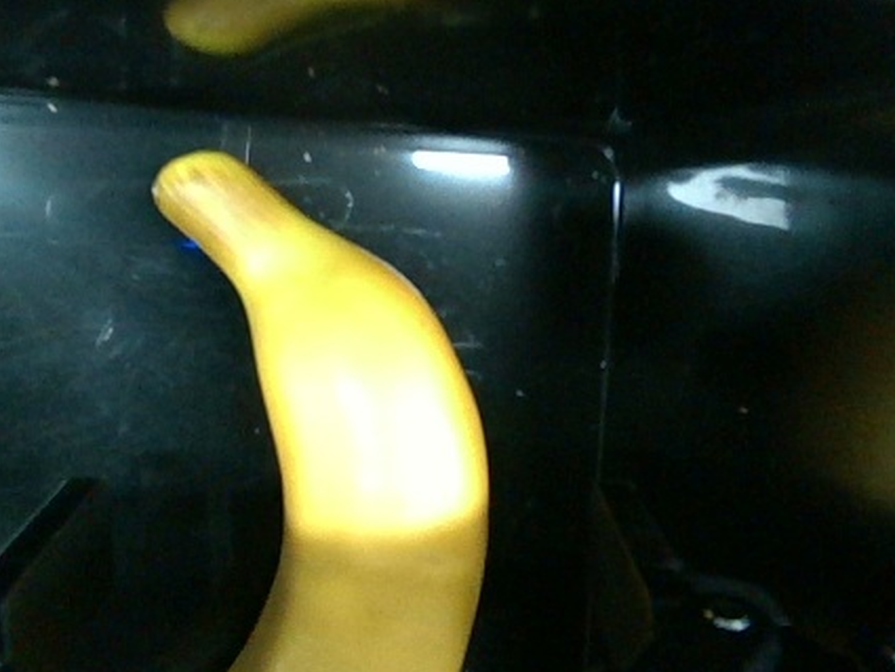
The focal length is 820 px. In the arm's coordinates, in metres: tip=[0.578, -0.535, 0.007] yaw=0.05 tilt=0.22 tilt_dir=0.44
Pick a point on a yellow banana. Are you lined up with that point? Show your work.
Yellow banana: at (354, 453)
Spot straight below the gripper: (351, 538)
Error right in the picture ≈ -0.003 m
Error up in the picture ≈ 0.025 m
Picture right, in the arm's axes = (cos(yaw), sin(yaw)) = (cos(0.05), sin(0.05)) = (0.999, 0.050)
Picture up, in the arm's axes = (-sin(yaw), cos(yaw)) = (-0.050, 0.999)
Move = error right × picture right + error up × picture up = -0.003 × (0.999, 0.050) + 0.025 × (-0.050, 0.999) = (-0.004, 0.025) m
Goal = tip + move = (0.578, -0.535) + (-0.004, 0.025) = (0.574, -0.510) m
Distance to move = √((-0.004)² + 0.025²) = 0.025 m
Lined up (within 0.02 m)? 0.025 ≥ 0.02, so no
